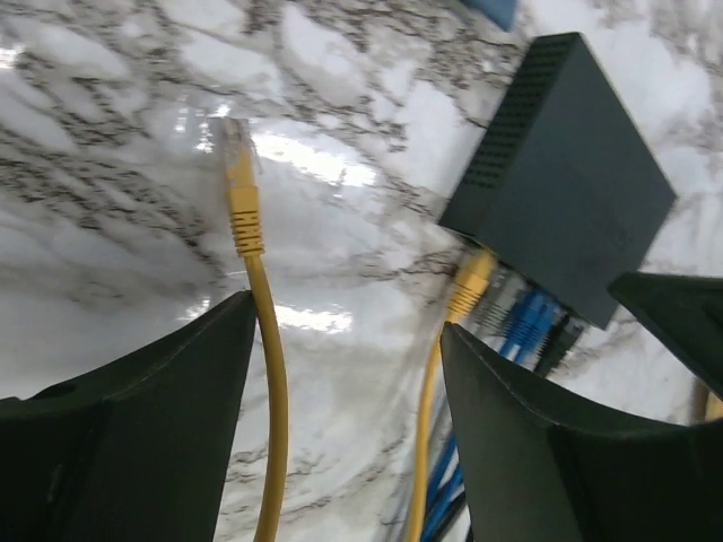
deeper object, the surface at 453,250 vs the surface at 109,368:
the surface at 453,250
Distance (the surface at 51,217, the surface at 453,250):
6.5 inches
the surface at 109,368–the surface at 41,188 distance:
2.6 inches
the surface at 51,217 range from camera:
5.0 inches
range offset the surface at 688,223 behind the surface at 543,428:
11.9 inches
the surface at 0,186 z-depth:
4.7 inches
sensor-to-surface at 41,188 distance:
4.8 inches
